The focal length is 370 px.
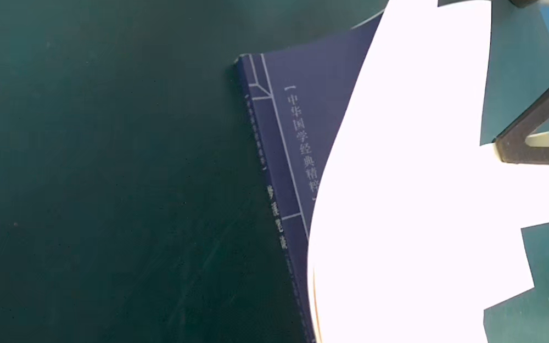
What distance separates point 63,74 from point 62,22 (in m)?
0.02

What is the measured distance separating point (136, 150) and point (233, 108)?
0.125 feet

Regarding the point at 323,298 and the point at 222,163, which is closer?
the point at 323,298

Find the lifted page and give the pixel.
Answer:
(404, 215)

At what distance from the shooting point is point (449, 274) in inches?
7.74

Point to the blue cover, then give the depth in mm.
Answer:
(290, 135), 154 mm

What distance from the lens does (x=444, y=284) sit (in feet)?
0.64

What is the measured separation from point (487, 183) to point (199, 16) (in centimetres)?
19.0

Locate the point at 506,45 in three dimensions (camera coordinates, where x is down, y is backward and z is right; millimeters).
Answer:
(-121, -331, 238)

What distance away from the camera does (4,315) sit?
0.11 metres

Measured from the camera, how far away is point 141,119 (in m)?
0.14

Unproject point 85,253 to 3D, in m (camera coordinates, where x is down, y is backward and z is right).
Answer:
(0.022, -0.123, -0.052)

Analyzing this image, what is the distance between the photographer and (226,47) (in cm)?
15.7

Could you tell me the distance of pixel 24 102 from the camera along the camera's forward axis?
121mm

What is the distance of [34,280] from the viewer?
116 millimetres

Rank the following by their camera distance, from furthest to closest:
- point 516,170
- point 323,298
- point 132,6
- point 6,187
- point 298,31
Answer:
1. point 516,170
2. point 298,31
3. point 132,6
4. point 6,187
5. point 323,298

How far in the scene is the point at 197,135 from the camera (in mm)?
145

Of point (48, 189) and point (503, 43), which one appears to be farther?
point (503, 43)

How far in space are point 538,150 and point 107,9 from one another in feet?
0.70
